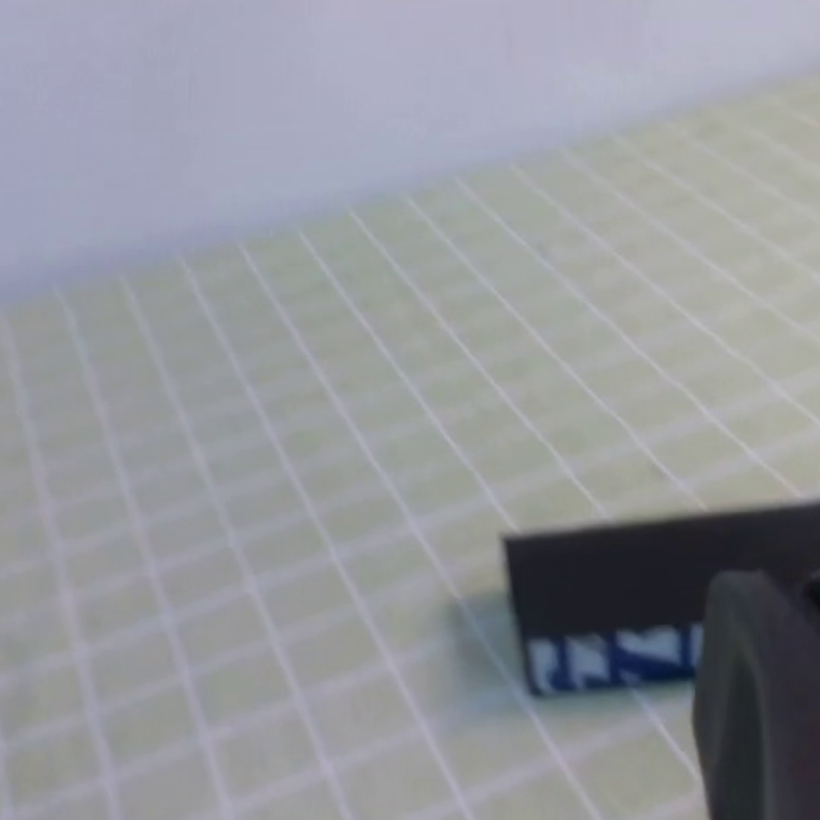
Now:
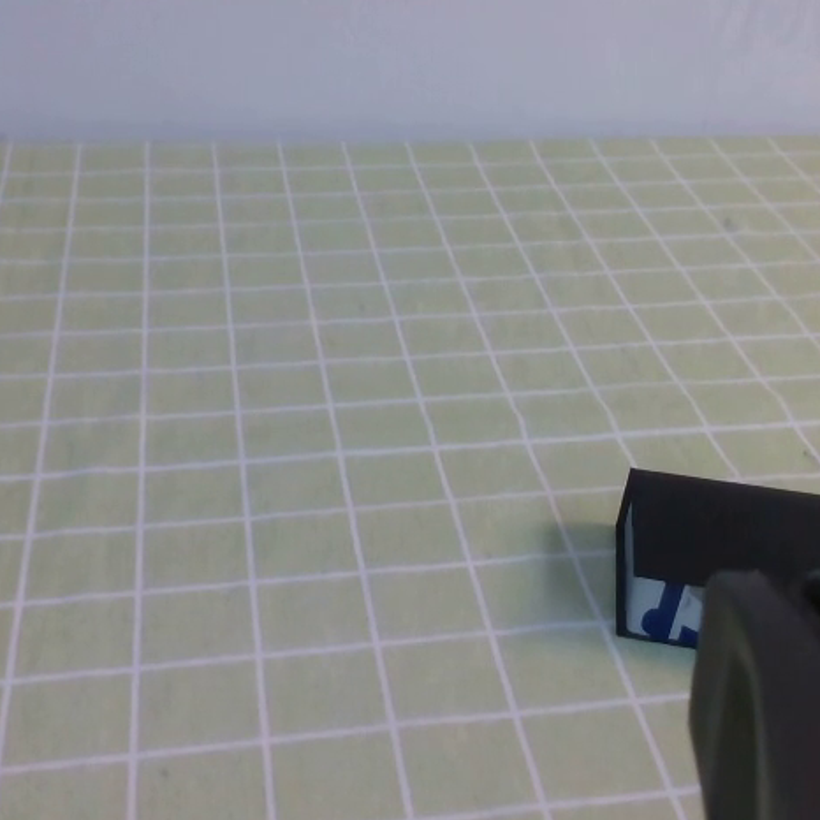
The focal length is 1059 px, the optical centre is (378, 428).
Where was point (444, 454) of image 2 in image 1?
[344, 559]
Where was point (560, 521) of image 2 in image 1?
[453, 591]
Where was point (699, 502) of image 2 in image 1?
[561, 548]
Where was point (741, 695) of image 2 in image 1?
on the gripper
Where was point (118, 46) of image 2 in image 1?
out of view
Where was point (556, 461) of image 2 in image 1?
[440, 533]
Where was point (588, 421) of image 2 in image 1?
[462, 486]
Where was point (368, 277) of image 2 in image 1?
[240, 395]
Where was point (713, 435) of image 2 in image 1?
[573, 473]
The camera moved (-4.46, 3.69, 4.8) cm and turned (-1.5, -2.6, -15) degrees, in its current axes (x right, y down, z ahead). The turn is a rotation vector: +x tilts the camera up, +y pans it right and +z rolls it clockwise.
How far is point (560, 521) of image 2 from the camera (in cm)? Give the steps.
In image 1: (453, 591)
Lens distortion: small
Without the rotation = (453, 591) rotated by (1.5, 2.6, 15) degrees = (459, 584)
Shift in x = 459 - 560 = -101 px
Pixels from centre = 459 - 378 = 81 px
Depth = (focal length * move right - pixels from centre * move ahead) / shift = (1059 * (-4.46) - 81 * 4.8) / (-101) = (-4723.14 - 388.8) / (-101) = -5111.94 / (-101) = 50.6 cm
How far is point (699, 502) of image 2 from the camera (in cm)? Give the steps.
In image 1: (561, 548)
Lens distortion: small
Without the rotation = (561, 548) rotated by (1.5, 2.6, 15) degrees = (576, 571)
Shift in x = 576 - 699 = -123 px
Pixels from centre = 576 - 378 = 198 px
Depth = (focal length * move right - pixels from centre * move ahead) / shift = (1059 * (-4.46) - 198 * 4.8) / (-123) = (-4723.14 - 950.4) / (-123) = -5673.54 / (-123) = 46.1 cm
